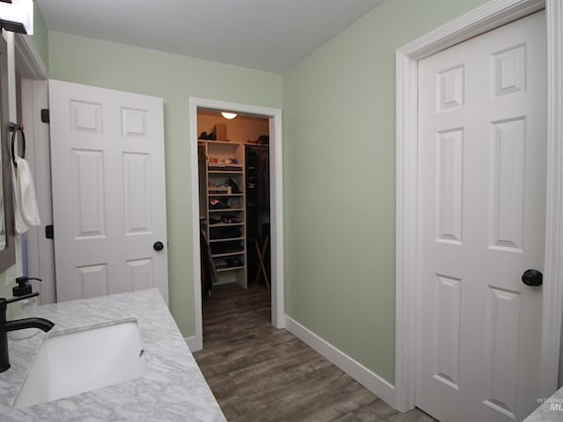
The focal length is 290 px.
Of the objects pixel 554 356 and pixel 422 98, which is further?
pixel 422 98

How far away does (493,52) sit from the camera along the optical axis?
53.9 inches

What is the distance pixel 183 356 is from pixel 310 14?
80.4 inches

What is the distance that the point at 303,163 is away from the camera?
2.57 meters

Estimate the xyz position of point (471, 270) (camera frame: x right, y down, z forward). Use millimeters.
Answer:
(961, 301, 1497)

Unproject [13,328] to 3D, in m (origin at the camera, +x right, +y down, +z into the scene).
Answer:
(-0.72, 0.32, 0.73)

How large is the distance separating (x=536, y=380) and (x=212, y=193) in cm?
360

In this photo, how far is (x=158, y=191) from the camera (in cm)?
216

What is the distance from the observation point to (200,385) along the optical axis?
2.32 ft

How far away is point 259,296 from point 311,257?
1.50 meters

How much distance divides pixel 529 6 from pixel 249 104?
195 cm

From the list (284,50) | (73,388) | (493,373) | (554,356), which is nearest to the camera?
(73,388)

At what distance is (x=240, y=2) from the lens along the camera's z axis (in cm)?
171

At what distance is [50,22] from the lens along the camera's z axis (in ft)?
5.91

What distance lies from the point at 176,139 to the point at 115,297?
1428 millimetres

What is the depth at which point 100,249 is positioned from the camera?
1963 millimetres

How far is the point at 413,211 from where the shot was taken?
170 cm

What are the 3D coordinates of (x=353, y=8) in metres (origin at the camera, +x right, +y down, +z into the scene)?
(0.45, -1.27, 1.81)

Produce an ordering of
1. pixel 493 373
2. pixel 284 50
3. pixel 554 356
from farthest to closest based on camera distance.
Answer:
pixel 284 50 → pixel 493 373 → pixel 554 356

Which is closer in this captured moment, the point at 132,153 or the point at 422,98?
the point at 422,98

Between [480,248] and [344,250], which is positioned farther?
[344,250]

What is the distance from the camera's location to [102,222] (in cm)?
196

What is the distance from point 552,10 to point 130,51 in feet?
8.08
